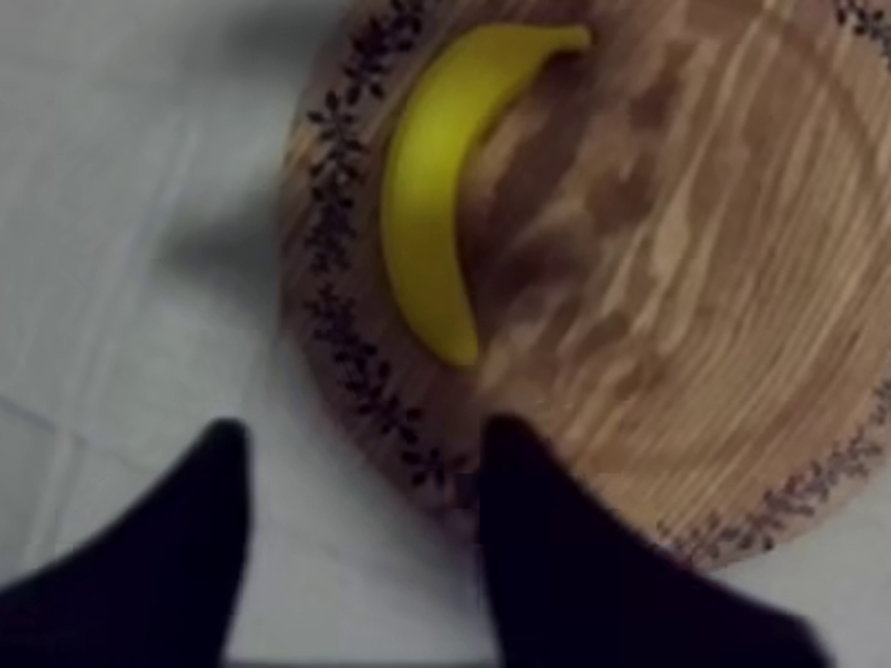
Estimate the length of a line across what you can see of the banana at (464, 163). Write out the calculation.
Physical span ~ 13.0 cm
Edge pixels: (408, 323), (514, 22)
Span in pixels = sqrt((514 - 408)**2 + (323 - 22)**2) = 319 px
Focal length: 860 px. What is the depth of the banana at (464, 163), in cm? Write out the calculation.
Depth = focal length * physical span / span in pixels = 860 * 13.0 / 319 = 35.0 cm
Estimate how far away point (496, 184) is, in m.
0.364
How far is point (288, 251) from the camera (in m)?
0.371
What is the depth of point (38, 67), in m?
0.397
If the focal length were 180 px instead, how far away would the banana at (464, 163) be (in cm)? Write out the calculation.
Depth = focal length * physical span / span in pixels = 180 * 13.0 / 319 = 7.3 cm
